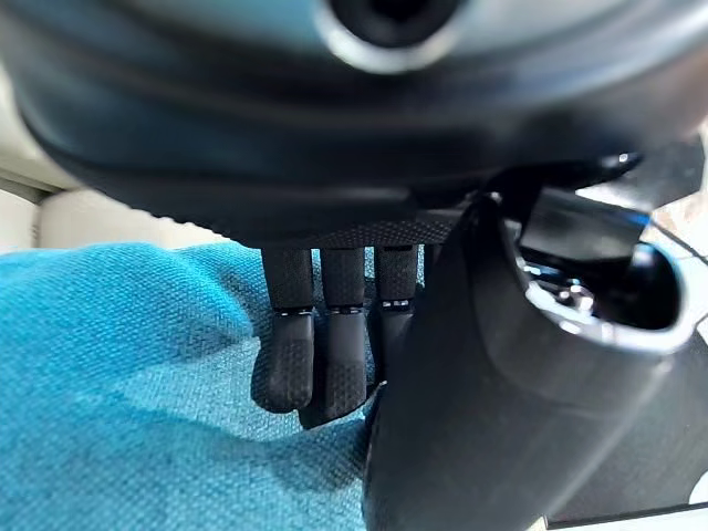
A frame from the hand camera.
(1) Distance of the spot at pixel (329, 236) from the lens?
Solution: 8.8 cm.
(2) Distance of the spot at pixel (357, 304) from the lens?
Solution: 12.7 cm.
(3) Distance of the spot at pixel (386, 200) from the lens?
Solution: 6.6 cm.
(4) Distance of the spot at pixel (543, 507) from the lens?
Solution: 6.4 cm.
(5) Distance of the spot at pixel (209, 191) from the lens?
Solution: 6.0 cm.
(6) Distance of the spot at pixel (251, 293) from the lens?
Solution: 12.3 cm.
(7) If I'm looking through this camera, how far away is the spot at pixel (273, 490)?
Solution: 8.4 cm.
